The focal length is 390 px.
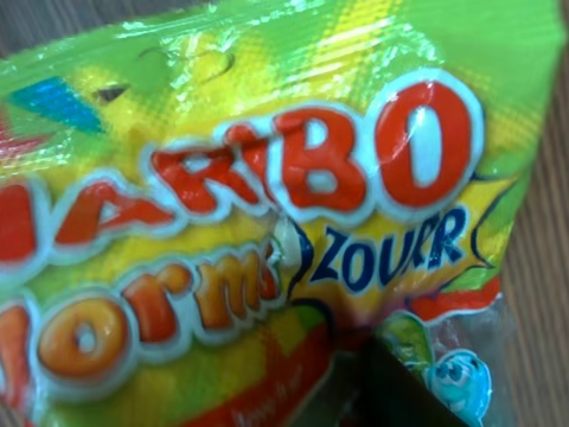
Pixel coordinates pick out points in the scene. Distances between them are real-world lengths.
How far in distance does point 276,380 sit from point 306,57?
2.66 inches

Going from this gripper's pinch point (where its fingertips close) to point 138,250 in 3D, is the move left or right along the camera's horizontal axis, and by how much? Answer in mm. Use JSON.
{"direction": "left", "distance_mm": 26}

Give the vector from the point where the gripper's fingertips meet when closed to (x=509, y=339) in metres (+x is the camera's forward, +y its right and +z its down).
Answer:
(0.017, 0.066, 0.003)

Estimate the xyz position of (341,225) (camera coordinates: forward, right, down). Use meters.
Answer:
(0.076, 0.011, 0.002)

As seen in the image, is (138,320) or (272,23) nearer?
(138,320)

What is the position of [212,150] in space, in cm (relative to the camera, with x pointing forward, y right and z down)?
(8.0, -1.5, -1.3)

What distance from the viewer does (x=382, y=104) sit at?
0.080 meters

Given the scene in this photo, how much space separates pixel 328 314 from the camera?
8.0 cm

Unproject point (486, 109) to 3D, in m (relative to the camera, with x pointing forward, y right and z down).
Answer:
(0.086, 0.046, -0.023)

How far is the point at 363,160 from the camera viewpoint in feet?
0.252

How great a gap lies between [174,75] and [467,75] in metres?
0.066

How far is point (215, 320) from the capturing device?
0.066 meters

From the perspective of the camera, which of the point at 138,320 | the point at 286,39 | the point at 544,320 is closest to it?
the point at 138,320

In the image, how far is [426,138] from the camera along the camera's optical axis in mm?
79

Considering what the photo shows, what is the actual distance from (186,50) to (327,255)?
0.059 m

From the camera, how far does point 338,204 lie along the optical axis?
2.98 inches

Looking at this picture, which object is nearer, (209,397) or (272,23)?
(209,397)

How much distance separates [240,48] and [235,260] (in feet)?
0.166

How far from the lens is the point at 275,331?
0.239 ft

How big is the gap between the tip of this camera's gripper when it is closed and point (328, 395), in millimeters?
19

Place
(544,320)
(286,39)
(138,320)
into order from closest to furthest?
(138,320) → (286,39) → (544,320)

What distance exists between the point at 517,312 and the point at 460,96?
68 mm

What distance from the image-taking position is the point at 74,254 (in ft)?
0.215

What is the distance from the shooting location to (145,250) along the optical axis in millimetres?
68

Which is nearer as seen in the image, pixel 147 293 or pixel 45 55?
pixel 147 293

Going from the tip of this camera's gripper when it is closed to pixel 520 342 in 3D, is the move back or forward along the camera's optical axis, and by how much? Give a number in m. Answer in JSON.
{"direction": "forward", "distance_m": 0.017}

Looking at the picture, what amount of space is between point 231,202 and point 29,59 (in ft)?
0.234
